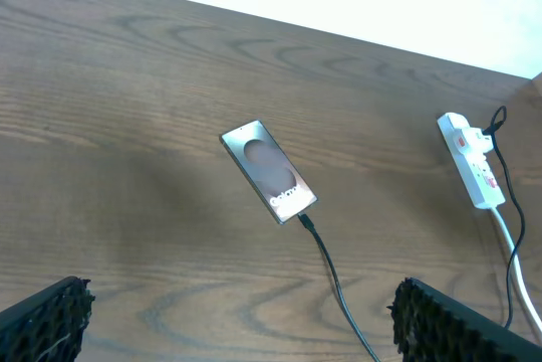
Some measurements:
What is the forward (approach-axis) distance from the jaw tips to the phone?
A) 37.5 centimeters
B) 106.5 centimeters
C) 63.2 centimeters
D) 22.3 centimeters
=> A) 37.5 centimeters
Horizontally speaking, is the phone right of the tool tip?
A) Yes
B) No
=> A) Yes
